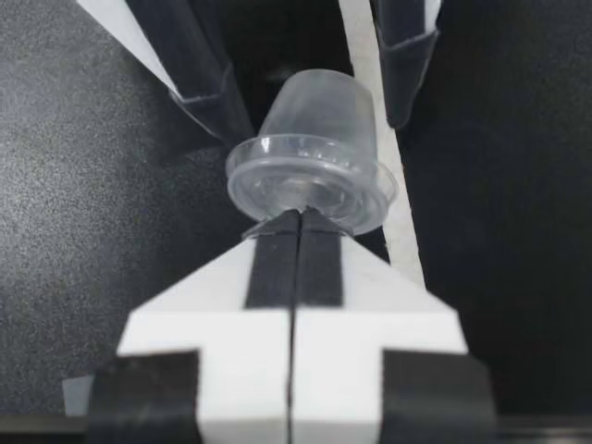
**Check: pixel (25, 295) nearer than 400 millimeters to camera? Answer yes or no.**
Yes

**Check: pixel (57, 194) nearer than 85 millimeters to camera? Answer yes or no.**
No

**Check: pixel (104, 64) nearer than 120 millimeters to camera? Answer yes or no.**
No

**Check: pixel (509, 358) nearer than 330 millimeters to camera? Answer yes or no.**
Yes

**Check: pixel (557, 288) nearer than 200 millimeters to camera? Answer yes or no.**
Yes

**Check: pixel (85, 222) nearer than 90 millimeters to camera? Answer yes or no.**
No

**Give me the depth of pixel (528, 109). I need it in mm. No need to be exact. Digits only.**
175

